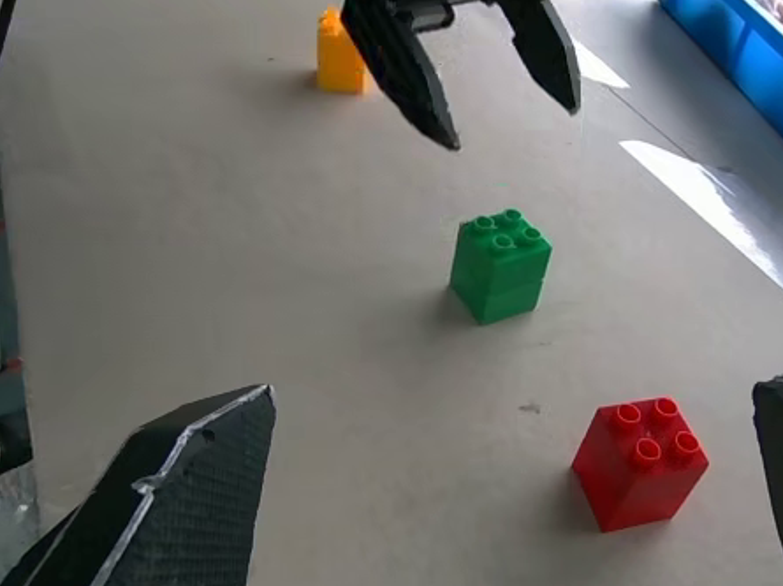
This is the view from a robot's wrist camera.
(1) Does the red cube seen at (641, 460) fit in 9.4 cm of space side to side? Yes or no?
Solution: Yes
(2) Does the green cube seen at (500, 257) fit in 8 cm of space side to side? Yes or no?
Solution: Yes
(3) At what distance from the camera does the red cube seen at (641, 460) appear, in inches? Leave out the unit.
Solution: 8.6
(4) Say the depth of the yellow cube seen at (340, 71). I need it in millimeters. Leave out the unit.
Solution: 412
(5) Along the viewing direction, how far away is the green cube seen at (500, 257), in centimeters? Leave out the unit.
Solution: 28.3
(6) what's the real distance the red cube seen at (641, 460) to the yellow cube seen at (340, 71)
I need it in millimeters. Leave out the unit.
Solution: 301
